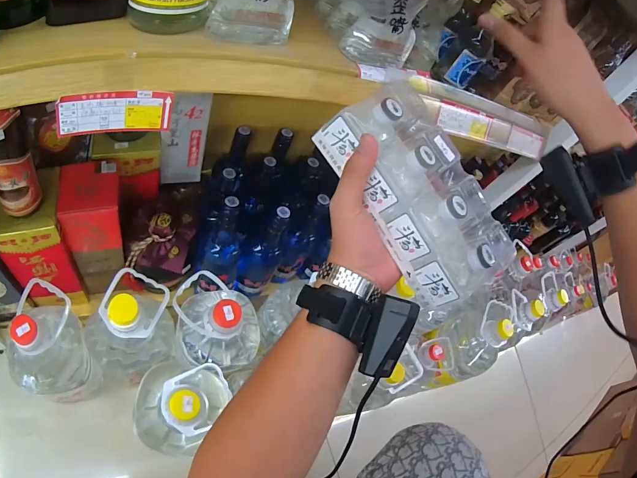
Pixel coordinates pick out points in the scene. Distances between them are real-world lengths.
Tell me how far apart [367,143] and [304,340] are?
0.168 meters

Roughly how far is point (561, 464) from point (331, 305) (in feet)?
4.044

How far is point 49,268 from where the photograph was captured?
48.2cm

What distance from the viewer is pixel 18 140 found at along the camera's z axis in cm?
32.2

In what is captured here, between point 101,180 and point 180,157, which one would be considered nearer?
point 101,180

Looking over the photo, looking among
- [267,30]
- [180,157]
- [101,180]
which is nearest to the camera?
[267,30]

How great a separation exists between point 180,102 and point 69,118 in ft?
0.925

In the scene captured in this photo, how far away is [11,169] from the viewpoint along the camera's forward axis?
0.322 meters

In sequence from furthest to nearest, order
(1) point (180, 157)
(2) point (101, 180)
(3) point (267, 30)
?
(1) point (180, 157) > (2) point (101, 180) > (3) point (267, 30)

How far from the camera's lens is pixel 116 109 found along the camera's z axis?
0.248m

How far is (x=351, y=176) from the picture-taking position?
0.301 metres

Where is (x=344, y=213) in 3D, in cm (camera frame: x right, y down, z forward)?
(2.2, -2.2, 31.2)

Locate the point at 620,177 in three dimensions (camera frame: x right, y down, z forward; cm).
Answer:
(23.3, -5.8, 21.8)

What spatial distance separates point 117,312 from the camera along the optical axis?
43.9 cm

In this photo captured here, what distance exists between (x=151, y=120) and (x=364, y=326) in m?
0.247

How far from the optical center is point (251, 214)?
0.717 meters

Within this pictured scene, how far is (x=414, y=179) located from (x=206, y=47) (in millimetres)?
201

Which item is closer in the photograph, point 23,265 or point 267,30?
point 267,30

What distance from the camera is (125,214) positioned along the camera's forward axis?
0.581 metres

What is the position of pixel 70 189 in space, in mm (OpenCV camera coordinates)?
(-362, -86, 463)

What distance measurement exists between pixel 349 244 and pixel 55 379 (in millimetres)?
504

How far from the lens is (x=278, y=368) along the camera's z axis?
28.7cm
